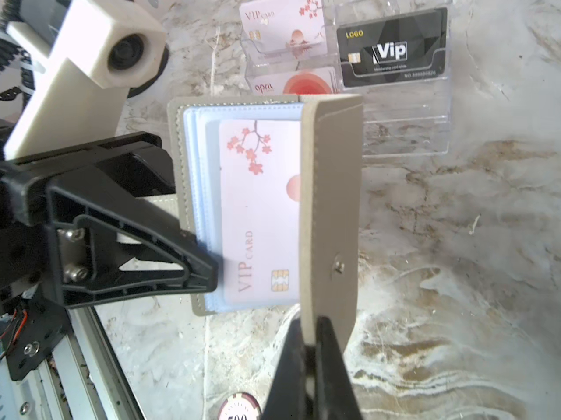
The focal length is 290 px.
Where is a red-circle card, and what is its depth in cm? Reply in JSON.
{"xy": [296, 83], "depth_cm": 29.5}
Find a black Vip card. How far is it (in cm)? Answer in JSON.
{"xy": [394, 46], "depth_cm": 26.6}
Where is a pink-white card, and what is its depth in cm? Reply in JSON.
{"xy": [282, 24], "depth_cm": 29.5}
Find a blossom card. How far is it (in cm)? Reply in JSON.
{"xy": [259, 207], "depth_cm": 13.1}
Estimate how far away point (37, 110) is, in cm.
13.6
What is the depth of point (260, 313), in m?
0.276
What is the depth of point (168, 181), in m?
0.168
